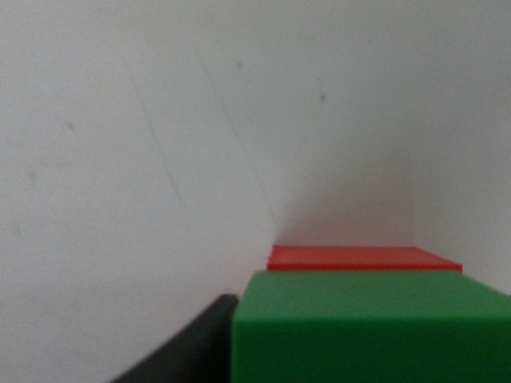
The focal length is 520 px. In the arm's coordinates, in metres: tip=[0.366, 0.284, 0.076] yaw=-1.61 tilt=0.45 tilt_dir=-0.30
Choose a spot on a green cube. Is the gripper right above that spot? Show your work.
Green cube: pixel (388, 338)
Spot straight below the gripper: (360, 343)
Offset right in the image ≈ -0.001 m
Offset up in the image ≈ 0.007 m
Image right, in the arm's axes = (cos(yaw), sin(yaw)) = (cos(-1.61), sin(-1.61)) = (-0.039, -0.999)
Image up, in the arm's axes = (-sin(yaw), cos(yaw)) = (0.999, -0.039)
Move = offset right × image right + offset up × image up = -0.001 × (-0.039, -0.999) + 0.007 × (0.999, -0.039) = (0.007, 0.001) m
Goal = tip + move = (0.366, 0.284) + (0.007, 0.001) = (0.373, 0.285) m
Distance to move = √(0.007² + 0.001²) = 0.007 m
Lined up (within 0.02 m)? 0.007 < 0.02, so yes
